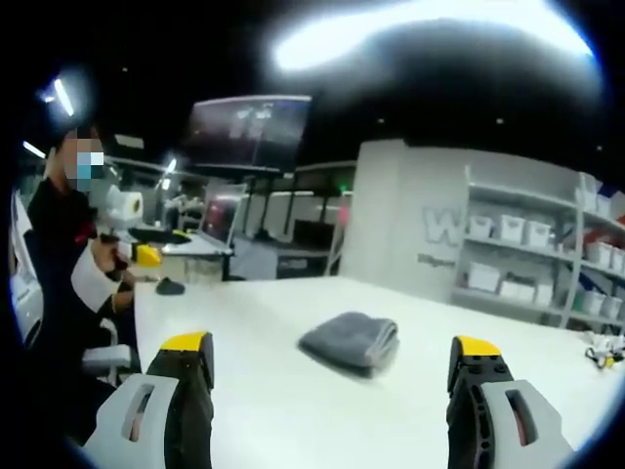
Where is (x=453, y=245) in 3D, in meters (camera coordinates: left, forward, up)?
(-1.673, 2.346, -0.024)

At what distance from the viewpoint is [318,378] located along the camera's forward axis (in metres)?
0.31

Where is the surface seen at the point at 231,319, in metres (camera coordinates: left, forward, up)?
(0.236, 0.465, -0.190)

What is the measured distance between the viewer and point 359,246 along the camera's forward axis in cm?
292.6

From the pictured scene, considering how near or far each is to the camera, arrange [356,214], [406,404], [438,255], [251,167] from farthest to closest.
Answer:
[356,214]
[438,255]
[251,167]
[406,404]

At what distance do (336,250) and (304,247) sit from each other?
478 mm

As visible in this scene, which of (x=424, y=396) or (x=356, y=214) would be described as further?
(x=356, y=214)

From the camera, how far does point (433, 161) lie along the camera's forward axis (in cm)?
255.8

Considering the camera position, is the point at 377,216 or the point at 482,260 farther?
the point at 377,216

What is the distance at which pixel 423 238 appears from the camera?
2605 millimetres

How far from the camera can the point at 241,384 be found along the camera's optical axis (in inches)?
9.90

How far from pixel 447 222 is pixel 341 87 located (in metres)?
2.21

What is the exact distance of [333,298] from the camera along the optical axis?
820mm

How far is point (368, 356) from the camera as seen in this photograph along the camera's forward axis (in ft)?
1.07

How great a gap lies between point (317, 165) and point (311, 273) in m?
2.60

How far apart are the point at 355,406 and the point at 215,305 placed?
457mm

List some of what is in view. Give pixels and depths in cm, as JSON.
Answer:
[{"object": "worktop", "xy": [293, 410], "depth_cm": 22.2}]

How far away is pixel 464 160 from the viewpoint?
227.6 cm
